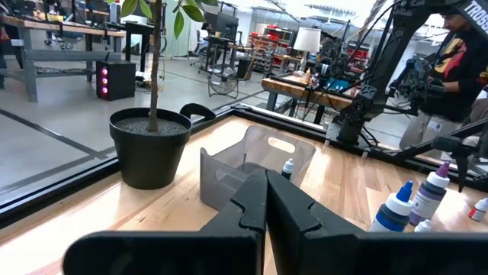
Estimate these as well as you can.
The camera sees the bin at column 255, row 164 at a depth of 53.2 cm.
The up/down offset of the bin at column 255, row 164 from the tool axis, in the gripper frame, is 17.5 cm down.
